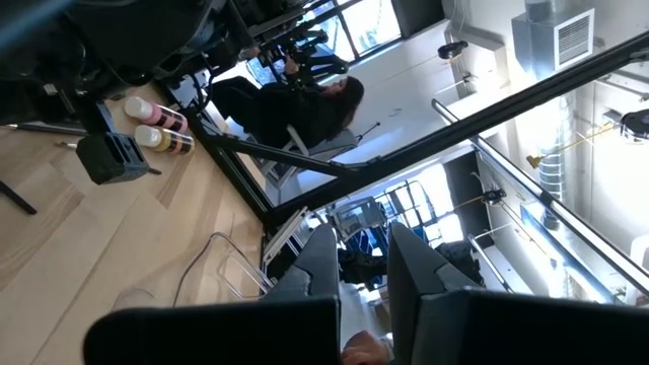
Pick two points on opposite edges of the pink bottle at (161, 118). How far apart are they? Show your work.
True span ≈ 10.0 cm
Edge pixels: (125, 104), (187, 128)
Span in pixels = √((187 − 125)² + (128 − 104)²) = 66 px
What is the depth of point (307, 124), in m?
2.24
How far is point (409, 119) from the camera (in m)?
4.78
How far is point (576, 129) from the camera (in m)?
3.07
